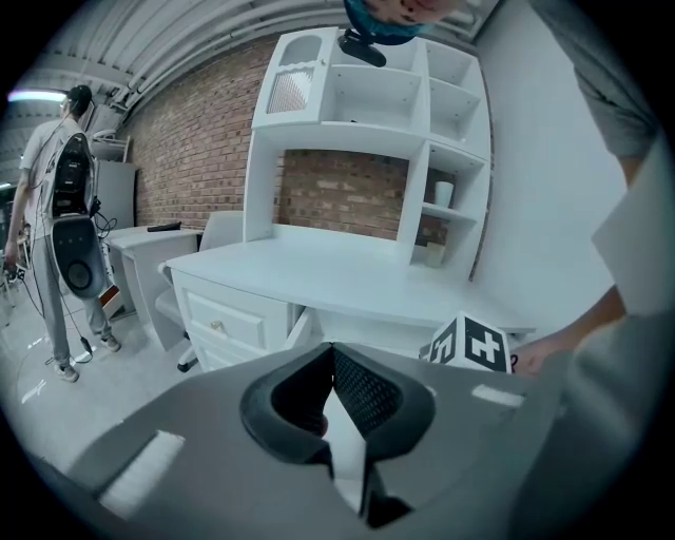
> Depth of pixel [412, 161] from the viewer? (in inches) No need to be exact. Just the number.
24
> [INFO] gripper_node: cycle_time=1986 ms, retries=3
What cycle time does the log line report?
1986 ms
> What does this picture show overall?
It is a fisheye view from behind a gripper in a room with white furniture and exposed brick, with people nearby.
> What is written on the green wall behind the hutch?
The wall behind the hutch isn't green; it is reddish-brown brick, and no writing is visible on it.
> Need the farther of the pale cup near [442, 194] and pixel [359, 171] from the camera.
pixel [359, 171]
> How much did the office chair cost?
The photo can't tell us what the chair cost.
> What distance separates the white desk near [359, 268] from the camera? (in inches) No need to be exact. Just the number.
20
